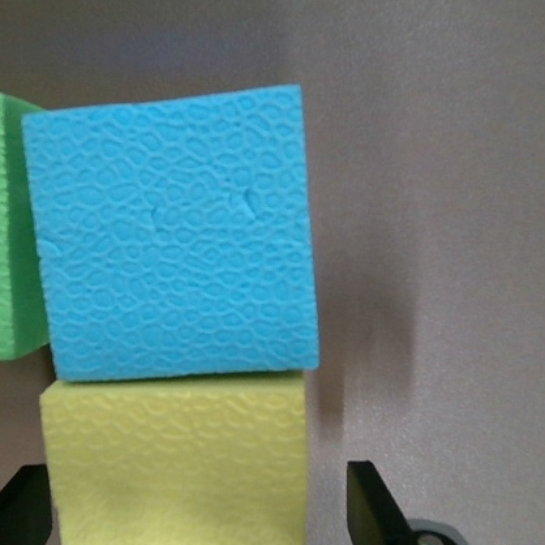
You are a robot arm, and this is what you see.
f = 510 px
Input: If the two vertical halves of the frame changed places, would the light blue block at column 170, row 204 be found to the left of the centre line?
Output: No
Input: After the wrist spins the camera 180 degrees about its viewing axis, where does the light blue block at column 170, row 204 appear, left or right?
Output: Right
